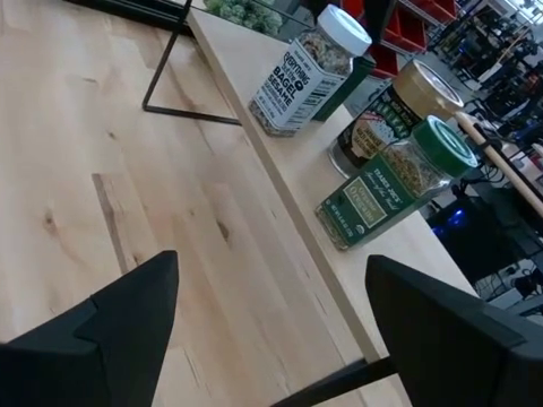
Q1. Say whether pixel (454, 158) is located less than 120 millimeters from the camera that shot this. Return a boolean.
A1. false

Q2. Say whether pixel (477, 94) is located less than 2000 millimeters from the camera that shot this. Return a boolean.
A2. false

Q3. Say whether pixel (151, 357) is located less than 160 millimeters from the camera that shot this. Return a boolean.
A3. true

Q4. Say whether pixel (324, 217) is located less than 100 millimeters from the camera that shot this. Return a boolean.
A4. false

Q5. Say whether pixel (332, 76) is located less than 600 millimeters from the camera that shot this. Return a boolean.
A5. true

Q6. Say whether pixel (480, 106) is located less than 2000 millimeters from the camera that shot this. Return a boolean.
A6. false

